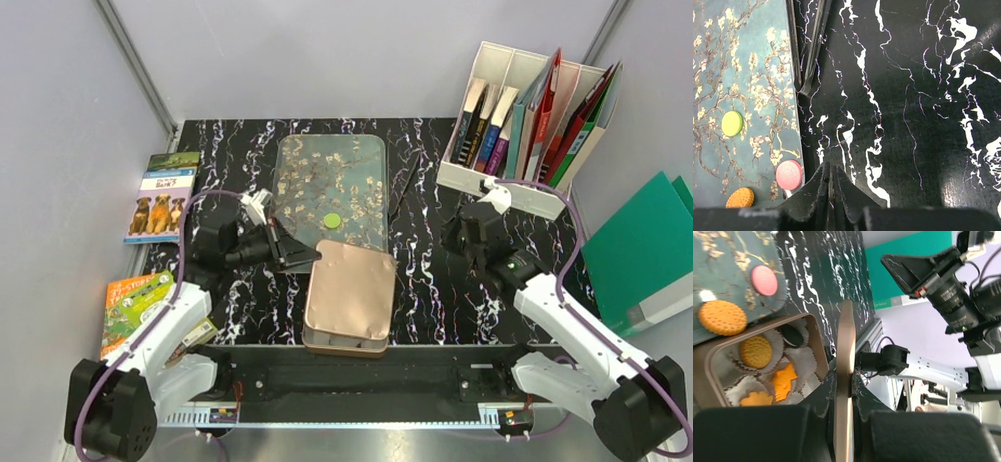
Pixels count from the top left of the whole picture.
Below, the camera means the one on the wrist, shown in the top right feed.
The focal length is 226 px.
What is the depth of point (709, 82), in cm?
44.0
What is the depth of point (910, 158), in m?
0.277
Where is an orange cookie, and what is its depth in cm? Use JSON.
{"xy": [740, 198], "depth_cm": 35.7}
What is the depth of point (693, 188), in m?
0.438
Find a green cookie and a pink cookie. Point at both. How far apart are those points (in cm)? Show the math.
Green cookie: pixel (732, 123), depth ≈ 39.2 cm
Pink cookie: pixel (789, 174), depth ≈ 33.7 cm
Gap in the image plane ≈ 13.7 cm
Depth gap = 39.2 − 33.7 = 5.5 cm
Straight-line distance = √(gap in the image plane² + depth gap²) = √(13.7² + 5.5²) = 14.8 cm
